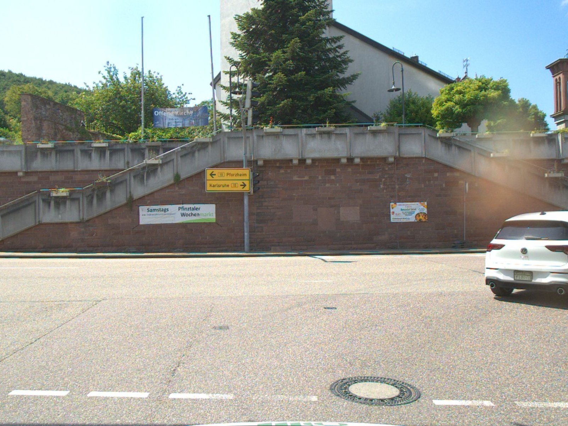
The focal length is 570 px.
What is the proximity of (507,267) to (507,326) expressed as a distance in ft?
6.50

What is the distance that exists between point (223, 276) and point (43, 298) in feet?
14.4

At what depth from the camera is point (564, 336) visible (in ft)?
23.4

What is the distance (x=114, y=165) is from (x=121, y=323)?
22.1 meters

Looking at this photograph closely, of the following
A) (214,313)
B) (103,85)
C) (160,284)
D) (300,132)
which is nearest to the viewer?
(214,313)

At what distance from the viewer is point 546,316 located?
331 inches

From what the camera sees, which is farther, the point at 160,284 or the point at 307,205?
the point at 307,205

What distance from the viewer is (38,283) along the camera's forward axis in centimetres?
1261

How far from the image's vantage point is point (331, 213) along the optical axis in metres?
26.5

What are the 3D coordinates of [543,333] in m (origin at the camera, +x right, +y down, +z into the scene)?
(3.27, 1.45, 7.32)

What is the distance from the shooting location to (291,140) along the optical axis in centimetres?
2589

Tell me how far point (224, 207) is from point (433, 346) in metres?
20.2

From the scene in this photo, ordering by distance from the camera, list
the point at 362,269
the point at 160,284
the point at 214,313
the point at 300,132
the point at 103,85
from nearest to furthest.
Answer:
the point at 214,313 → the point at 160,284 → the point at 362,269 → the point at 300,132 → the point at 103,85

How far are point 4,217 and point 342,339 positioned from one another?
23300 mm

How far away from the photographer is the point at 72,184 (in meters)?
28.8

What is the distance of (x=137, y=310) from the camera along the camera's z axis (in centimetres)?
900

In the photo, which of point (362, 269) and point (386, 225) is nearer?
point (362, 269)

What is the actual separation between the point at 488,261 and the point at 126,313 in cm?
601

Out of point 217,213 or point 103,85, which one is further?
point 103,85

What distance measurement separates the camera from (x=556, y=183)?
87.9ft

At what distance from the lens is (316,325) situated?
7654 millimetres

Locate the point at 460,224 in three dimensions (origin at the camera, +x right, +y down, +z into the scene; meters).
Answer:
(8.19, 0.49, 26.76)

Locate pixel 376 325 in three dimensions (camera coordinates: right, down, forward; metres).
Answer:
(1.25, 1.45, 7.78)
